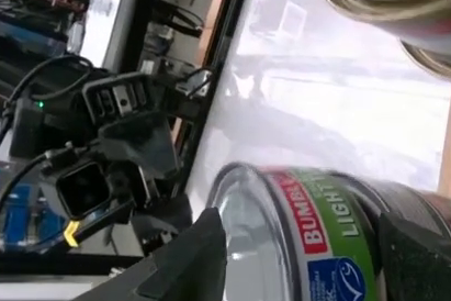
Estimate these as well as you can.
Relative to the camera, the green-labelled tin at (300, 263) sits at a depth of 9.2 cm.
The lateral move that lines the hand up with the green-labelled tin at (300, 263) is 0.3 cm left.
